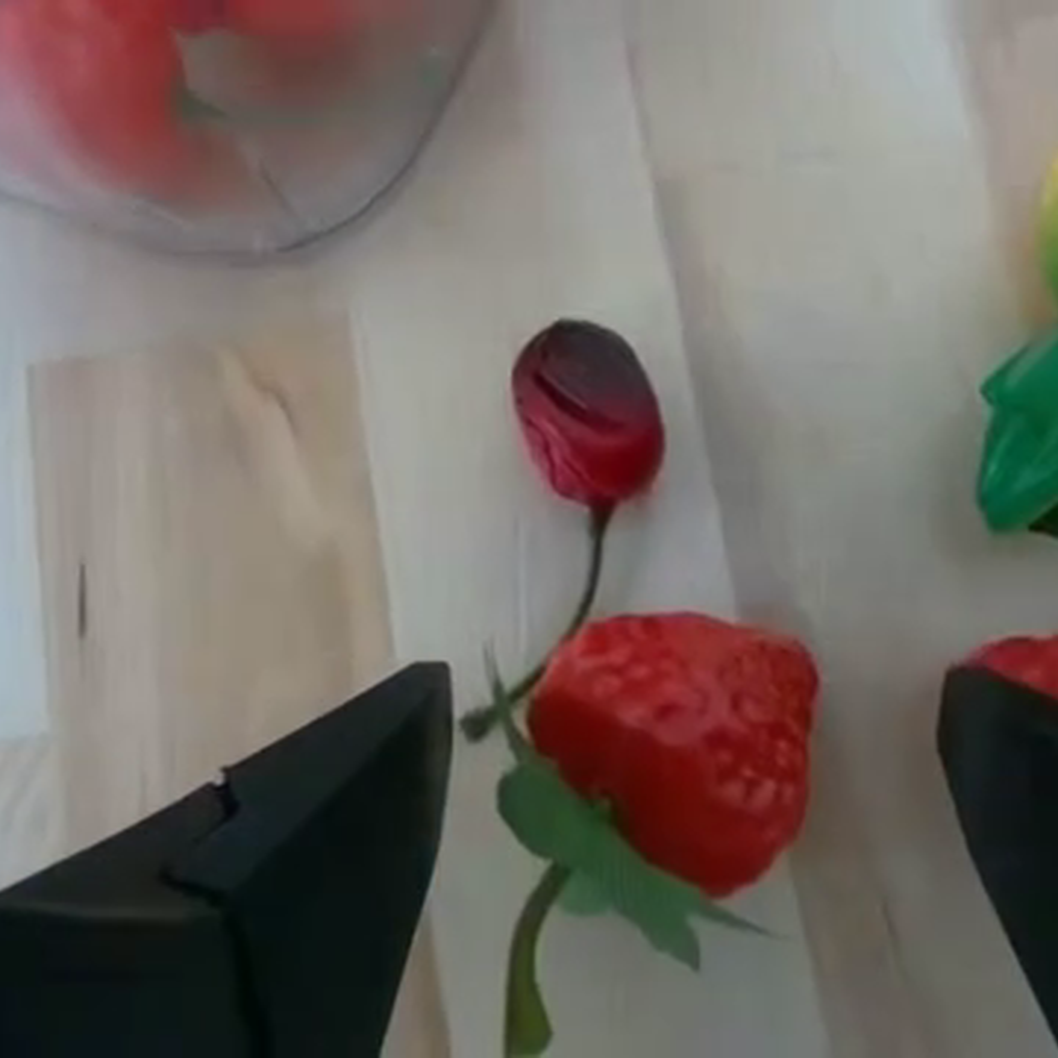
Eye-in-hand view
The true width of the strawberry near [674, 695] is 3.1 centimeters.
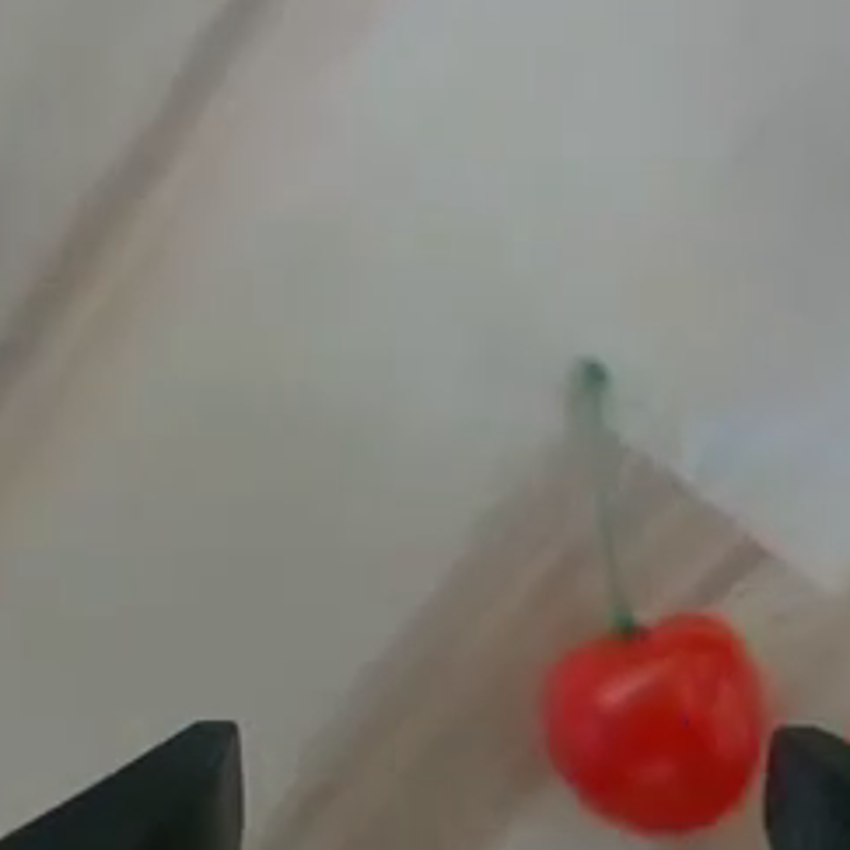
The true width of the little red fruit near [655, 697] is 2.5 centimeters.
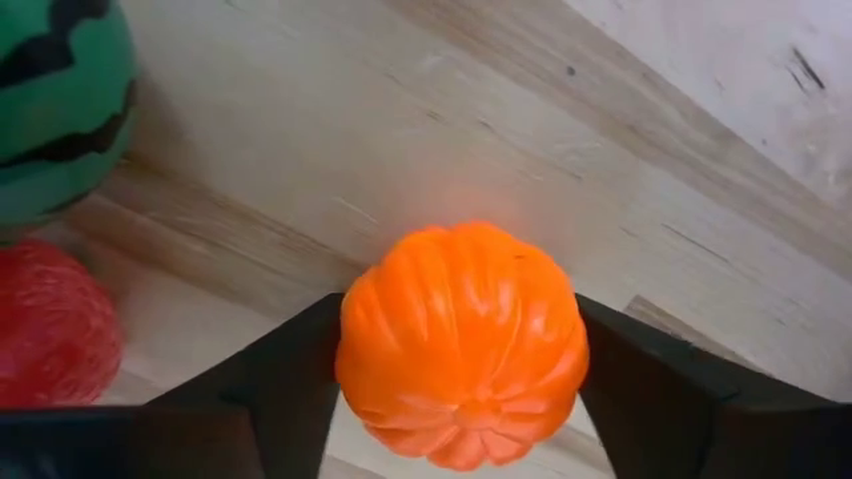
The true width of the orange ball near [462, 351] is 5.0 centimeters.
